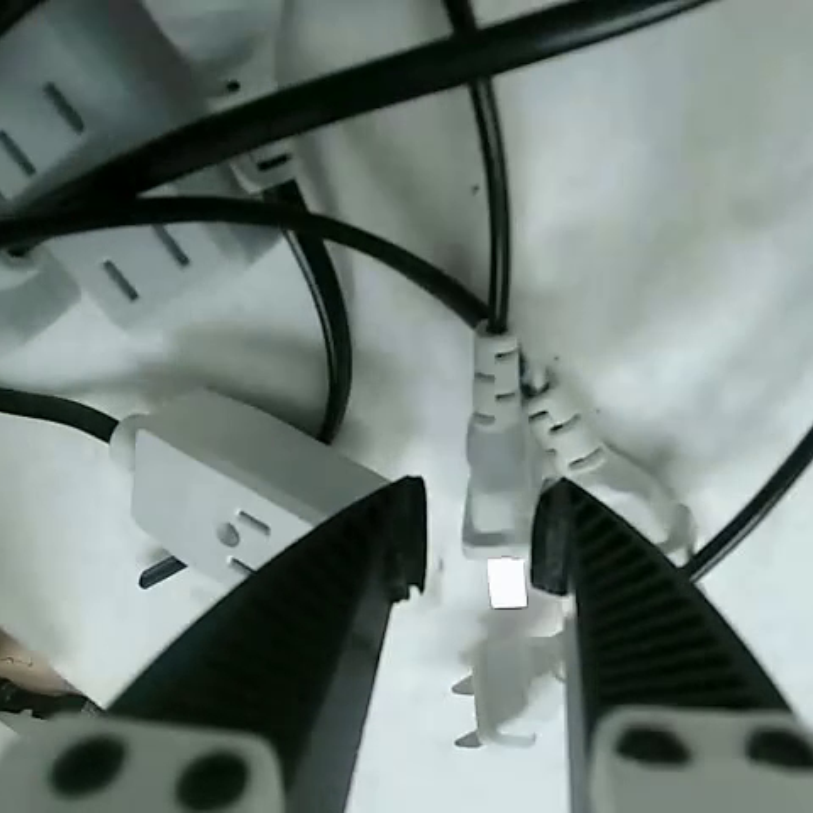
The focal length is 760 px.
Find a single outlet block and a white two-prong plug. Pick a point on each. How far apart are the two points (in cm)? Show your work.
Single outlet block: at (234, 490), depth: about 13.4 cm
White two-prong plug: at (493, 466), depth: about 13.0 cm
Gap across the image: about 4.6 cm
Depth gap = 13.4 - 13.0 = 0.4 cm
Total distance = sqrt(gap across the image^2 + depth gap^2) = sqrt(4.6^2 + 0.4^2) = 4.6 cm
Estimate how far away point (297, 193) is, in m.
0.12
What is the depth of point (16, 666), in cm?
23.1
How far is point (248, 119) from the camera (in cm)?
9.0
